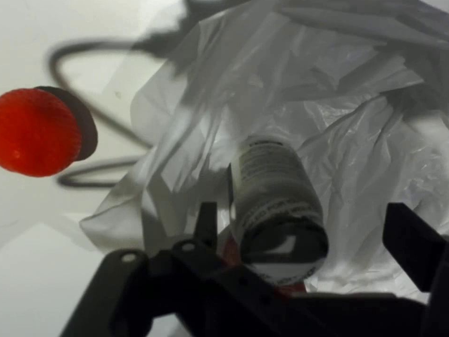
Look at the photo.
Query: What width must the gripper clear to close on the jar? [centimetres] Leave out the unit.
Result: 4.0
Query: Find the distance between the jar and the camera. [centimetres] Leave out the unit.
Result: 15.7
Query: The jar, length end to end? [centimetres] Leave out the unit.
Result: 7.7
